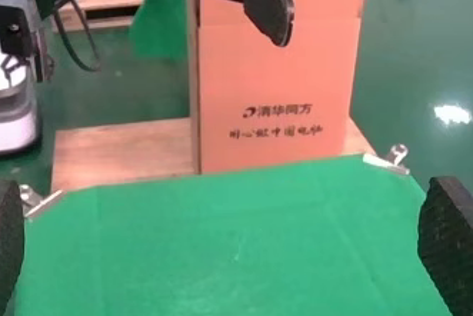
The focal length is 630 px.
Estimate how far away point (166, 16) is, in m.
2.104
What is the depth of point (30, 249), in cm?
82.7
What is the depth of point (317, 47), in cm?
144.3
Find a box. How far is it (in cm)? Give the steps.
Location: (272, 92)
Edges: (192, 53), (357, 47)
Size in pixels = sqrt((357 - 192)**2 + (53 - 47)**2) = 165 px
Physical size ~ 38.3 cm
Distance = focal length * physical size / size in pixels = 630 * 38.3 / 165 = 146.2 cm
